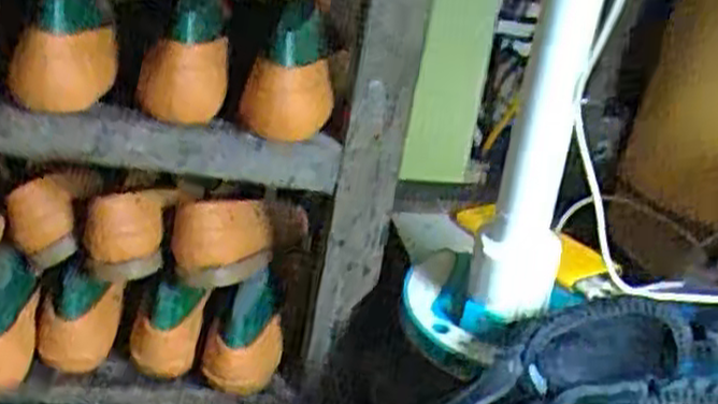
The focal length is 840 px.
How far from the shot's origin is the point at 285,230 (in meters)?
0.968

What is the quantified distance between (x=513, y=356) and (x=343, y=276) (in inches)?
8.34

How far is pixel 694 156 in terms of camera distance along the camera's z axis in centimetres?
98.0

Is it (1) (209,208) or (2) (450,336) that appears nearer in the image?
(2) (450,336)

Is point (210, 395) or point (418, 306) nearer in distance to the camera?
point (418, 306)

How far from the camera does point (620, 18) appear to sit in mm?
598

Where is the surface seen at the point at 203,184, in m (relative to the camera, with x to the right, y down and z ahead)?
(-0.166, -0.019, 0.886)

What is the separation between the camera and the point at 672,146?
38.36 inches

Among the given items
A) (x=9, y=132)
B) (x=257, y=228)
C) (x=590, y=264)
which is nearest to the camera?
(x=9, y=132)

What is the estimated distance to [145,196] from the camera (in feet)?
2.557

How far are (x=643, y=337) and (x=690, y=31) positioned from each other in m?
0.300

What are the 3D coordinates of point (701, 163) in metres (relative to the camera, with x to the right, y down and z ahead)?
(0.386, -0.043, 0.982)

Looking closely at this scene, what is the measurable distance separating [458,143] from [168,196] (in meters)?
0.279

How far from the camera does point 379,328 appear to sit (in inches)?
30.52

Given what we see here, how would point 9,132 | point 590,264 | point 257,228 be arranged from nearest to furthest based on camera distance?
point 9,132
point 590,264
point 257,228

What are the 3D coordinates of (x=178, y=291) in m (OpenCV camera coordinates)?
(-0.176, 0.088, 0.807)

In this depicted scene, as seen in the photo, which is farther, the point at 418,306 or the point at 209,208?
the point at 209,208

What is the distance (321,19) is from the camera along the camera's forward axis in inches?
31.37

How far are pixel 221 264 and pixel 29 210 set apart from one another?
206mm

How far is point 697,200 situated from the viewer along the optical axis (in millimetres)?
1042

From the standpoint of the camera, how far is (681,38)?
777mm

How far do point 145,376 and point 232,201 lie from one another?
194 mm

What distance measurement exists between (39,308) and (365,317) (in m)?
0.322
